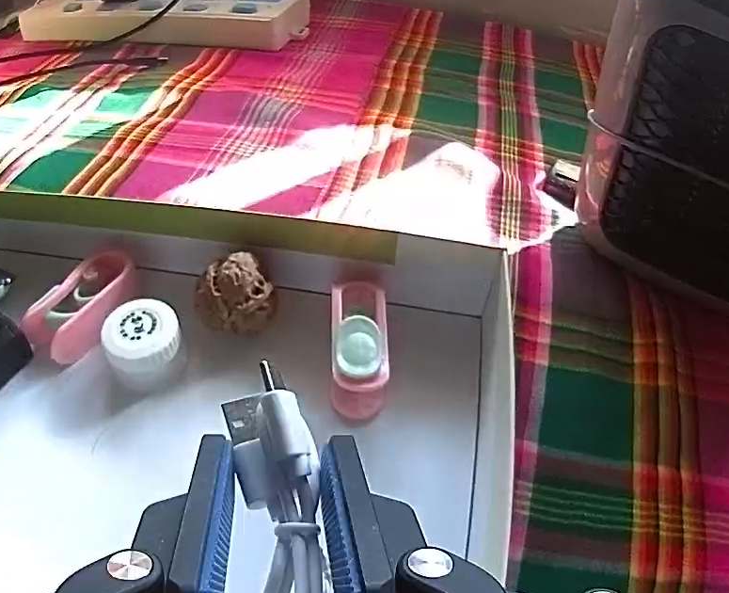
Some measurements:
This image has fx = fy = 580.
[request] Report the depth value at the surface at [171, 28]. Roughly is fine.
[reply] 38 centimeters
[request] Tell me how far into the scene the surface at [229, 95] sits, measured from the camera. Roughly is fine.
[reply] 33 centimeters
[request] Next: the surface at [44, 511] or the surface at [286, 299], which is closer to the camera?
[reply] The surface at [44, 511]
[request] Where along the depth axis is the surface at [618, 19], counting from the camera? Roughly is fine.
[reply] 19 centimeters
